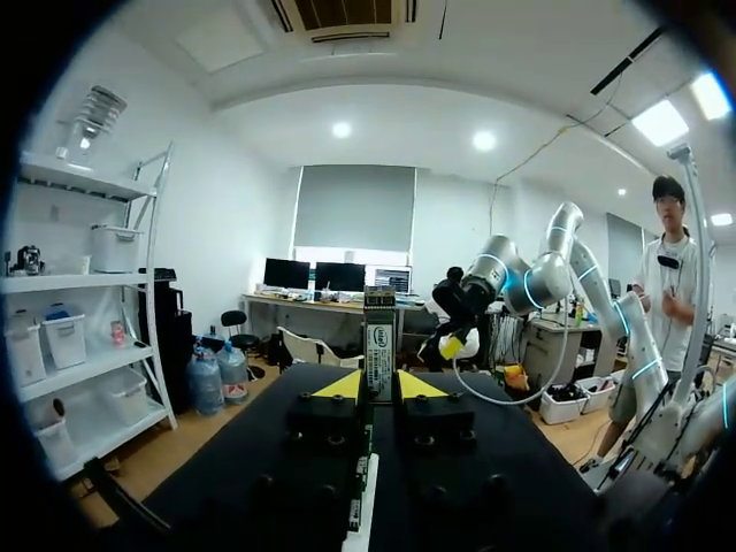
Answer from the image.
From where the camera sits, does point 380,125 lie nearer than point 403,151? (yes/no)
yes
Estimate the real-world distance between point 251,431 and point 363,125. Use feet. Just the number.
8.2
Of point 534,284 and point 251,431, which one is farther from the camera?
point 534,284
the depth at point 363,125 (feet)? Just the number.
6.7
Tell me if point 199,313 is nearer to the camera than 3 feet. (yes/no)
no
Point 396,215 is how far from the camera (feet)? Just the number.
10.2
How distant is point 396,215 from point 534,284 (feet)? Just the number.
9.1
